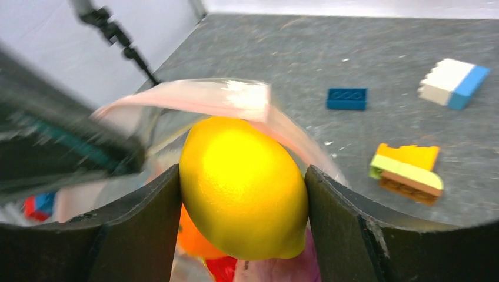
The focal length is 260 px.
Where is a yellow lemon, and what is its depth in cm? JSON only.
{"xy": [245, 199], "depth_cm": 11.4}
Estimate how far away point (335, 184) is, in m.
0.111
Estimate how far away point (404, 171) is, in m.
0.313
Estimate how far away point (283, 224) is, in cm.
11.7
